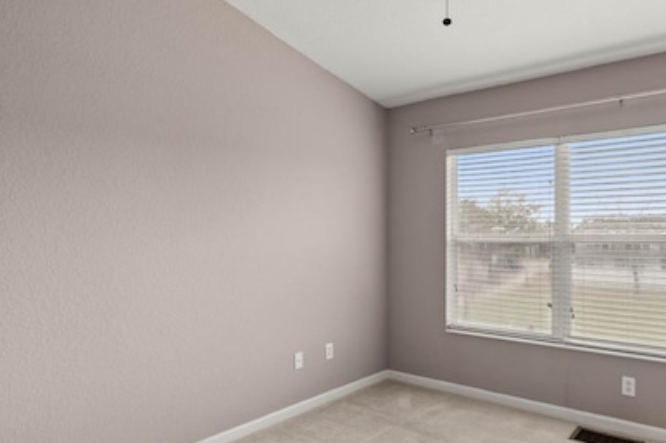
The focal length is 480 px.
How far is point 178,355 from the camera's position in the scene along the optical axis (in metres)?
2.90

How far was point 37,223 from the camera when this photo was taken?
2455 millimetres

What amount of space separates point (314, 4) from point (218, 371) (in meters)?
2.33

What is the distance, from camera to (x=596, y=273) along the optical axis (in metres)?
3.02

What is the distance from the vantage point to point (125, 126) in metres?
2.73

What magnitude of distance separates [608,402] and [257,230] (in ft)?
8.56

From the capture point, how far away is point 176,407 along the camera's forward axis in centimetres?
288

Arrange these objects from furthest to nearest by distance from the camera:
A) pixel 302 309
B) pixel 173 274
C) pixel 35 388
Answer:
pixel 302 309
pixel 173 274
pixel 35 388

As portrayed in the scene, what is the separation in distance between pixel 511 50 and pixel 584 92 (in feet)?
1.91

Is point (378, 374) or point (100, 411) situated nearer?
point (100, 411)

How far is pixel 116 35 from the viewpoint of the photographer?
2.70 m

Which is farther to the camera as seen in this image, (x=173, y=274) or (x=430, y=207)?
(x=430, y=207)

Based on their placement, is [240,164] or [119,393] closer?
[119,393]

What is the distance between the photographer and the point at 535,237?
3349mm

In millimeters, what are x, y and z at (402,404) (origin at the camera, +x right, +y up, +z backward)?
(550, -1387, -3542)

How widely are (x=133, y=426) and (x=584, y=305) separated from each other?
2855mm

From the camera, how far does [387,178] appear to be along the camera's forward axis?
4272 millimetres

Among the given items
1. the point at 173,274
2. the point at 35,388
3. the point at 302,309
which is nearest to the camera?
the point at 35,388

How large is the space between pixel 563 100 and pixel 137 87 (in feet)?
8.81

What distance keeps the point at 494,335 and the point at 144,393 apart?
238 centimetres

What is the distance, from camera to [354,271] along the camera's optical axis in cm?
397

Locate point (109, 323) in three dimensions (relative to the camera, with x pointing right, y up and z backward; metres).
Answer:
(-1.12, -0.53, -2.66)

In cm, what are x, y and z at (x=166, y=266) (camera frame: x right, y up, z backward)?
(-91, -26, -287)
